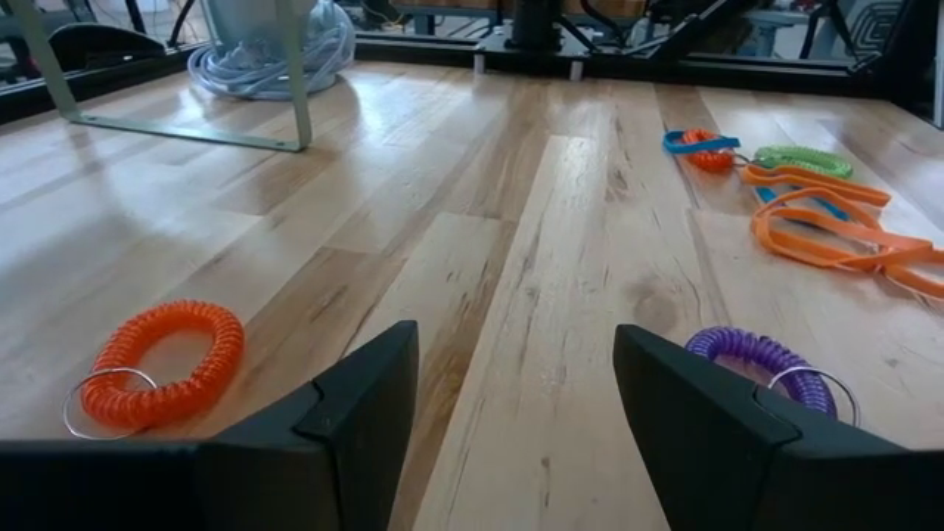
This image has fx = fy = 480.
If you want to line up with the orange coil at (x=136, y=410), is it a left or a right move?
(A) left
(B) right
(A)
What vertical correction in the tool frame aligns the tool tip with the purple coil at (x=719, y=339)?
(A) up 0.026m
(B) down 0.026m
(B)
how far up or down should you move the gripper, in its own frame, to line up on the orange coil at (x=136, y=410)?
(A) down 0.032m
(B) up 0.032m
(A)
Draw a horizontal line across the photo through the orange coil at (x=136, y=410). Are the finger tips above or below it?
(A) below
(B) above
(B)
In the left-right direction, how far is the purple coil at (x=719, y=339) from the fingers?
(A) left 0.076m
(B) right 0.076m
(B)
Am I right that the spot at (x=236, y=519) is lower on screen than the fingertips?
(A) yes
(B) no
(A)
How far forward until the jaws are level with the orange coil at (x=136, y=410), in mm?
20mm.
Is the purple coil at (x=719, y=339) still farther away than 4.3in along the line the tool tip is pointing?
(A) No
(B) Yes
(A)
